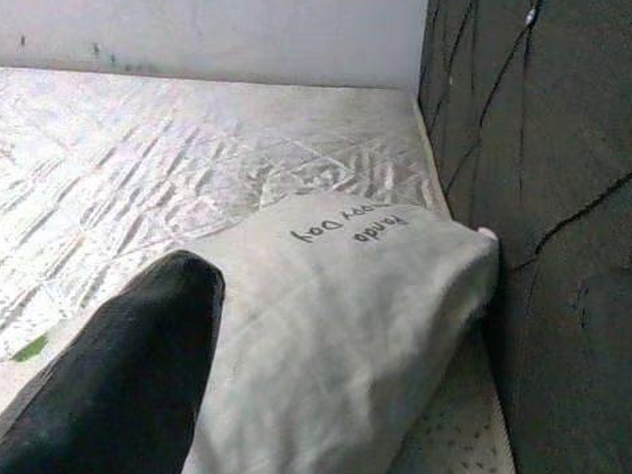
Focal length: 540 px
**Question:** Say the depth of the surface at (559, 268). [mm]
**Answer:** 432

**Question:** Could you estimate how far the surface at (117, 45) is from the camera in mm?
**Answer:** 1438

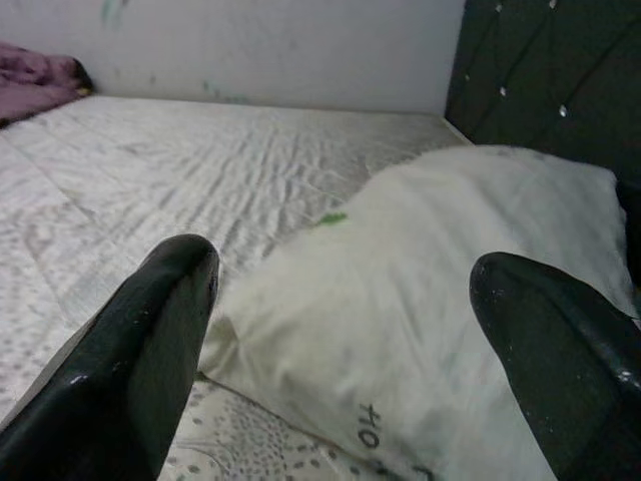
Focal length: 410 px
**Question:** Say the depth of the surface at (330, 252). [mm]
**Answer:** 360

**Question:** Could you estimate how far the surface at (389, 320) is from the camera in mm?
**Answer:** 287

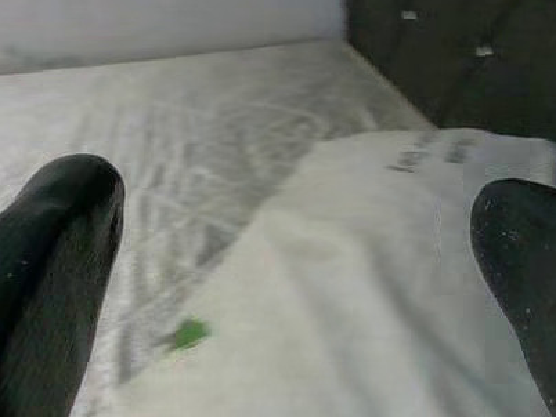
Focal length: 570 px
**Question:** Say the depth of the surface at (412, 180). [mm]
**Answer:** 526

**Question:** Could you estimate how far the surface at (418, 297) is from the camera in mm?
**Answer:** 399

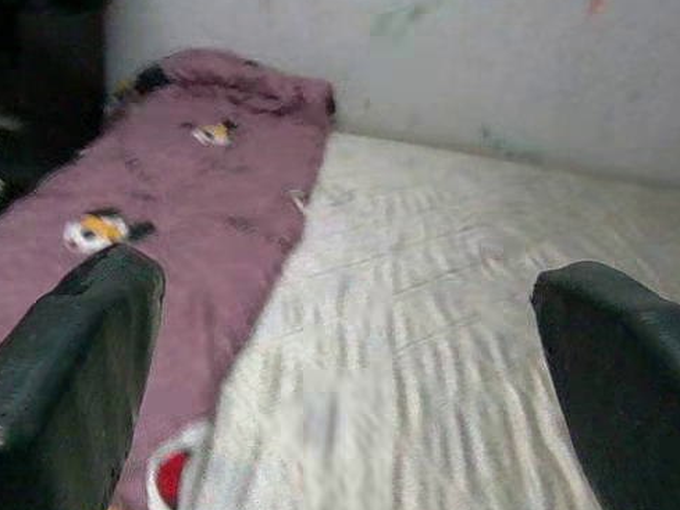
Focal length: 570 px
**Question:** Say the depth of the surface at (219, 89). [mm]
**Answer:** 1304

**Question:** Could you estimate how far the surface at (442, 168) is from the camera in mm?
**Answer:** 1304

